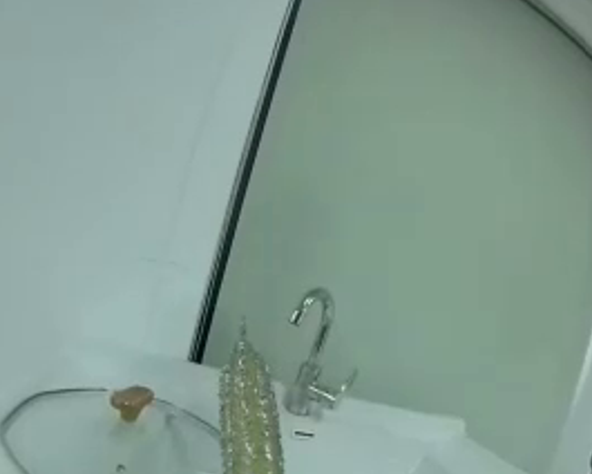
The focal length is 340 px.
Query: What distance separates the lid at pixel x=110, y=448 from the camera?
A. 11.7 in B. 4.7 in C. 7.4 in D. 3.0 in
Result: A. 11.7 in
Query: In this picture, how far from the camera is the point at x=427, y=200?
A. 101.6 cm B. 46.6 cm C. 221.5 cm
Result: A. 101.6 cm
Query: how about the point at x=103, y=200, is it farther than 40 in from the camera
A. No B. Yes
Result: A. No
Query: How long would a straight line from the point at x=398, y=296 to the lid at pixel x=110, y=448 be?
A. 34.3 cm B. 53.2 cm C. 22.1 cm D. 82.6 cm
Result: D. 82.6 cm
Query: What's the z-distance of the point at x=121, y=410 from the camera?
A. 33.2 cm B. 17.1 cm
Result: A. 33.2 cm
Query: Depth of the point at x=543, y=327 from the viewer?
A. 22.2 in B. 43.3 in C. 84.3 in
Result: B. 43.3 in
